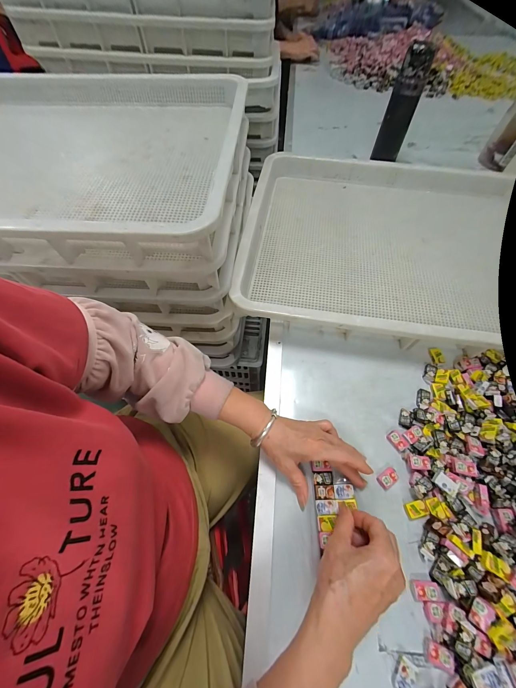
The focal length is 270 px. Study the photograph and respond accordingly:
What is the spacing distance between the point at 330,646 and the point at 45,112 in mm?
975

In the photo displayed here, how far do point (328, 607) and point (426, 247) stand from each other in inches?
23.69

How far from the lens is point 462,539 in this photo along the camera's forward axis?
32.0 centimetres

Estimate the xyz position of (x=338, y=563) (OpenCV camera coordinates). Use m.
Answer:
(0.076, 0.207, 0.251)

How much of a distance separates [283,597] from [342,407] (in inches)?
9.54

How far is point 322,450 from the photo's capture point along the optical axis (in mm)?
331

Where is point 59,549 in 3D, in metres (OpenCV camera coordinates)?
(-0.127, 0.131, 0.170)

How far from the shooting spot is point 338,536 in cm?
28.1

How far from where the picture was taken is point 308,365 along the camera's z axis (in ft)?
1.48

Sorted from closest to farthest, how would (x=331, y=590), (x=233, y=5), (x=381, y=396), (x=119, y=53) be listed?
(x=331, y=590), (x=381, y=396), (x=233, y=5), (x=119, y=53)

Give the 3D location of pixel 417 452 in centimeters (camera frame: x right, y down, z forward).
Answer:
(22.2, 15.1, 37.1)

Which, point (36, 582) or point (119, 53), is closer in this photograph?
point (36, 582)

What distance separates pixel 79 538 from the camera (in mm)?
179

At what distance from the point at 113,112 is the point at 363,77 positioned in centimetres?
106.5

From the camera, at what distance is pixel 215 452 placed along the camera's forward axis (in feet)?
1.47

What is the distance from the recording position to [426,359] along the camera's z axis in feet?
1.49

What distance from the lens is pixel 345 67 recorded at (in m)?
1.19

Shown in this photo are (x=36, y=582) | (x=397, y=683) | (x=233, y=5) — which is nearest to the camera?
(x=36, y=582)

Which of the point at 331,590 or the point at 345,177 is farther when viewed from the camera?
the point at 345,177

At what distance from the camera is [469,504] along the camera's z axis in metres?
0.34

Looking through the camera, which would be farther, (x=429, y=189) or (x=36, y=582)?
(x=429, y=189)

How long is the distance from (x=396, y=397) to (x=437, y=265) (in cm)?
28.1

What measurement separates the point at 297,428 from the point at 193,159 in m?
0.47
